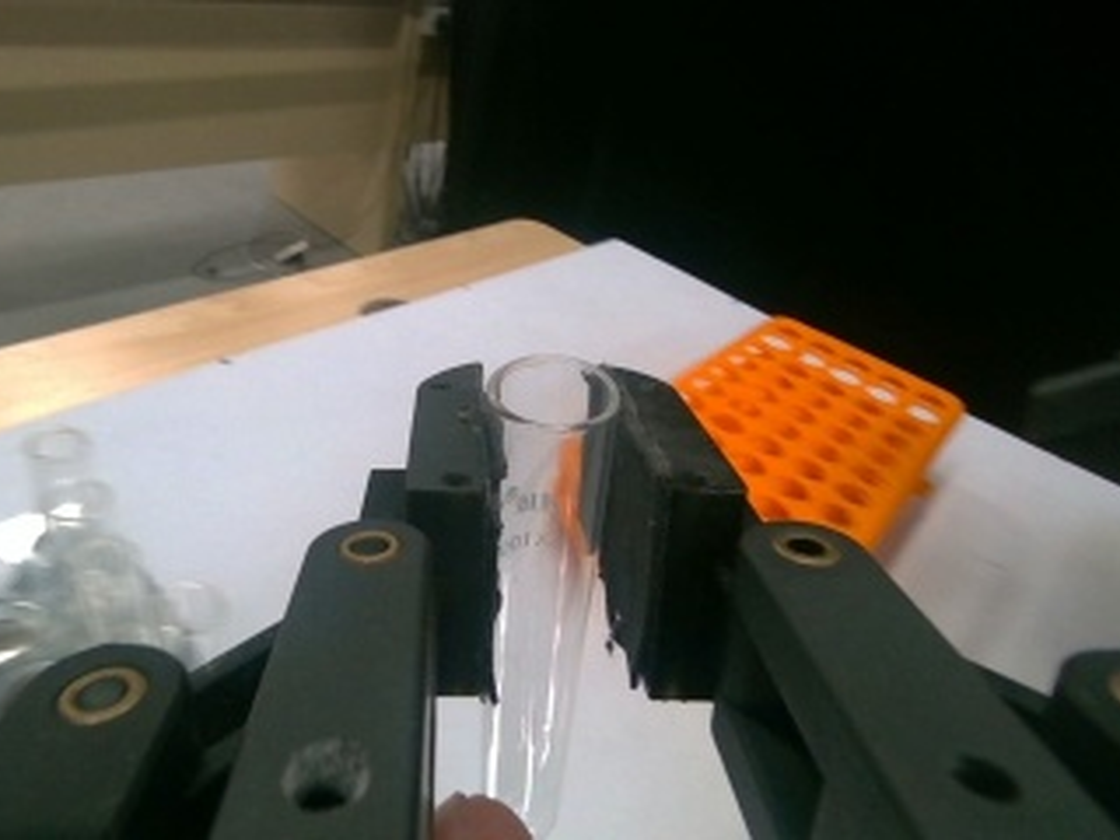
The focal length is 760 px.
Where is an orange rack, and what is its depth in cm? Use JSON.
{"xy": [824, 421], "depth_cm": 40.1}
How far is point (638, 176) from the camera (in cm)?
135.7
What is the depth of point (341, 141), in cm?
180.4
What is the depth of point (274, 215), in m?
2.24
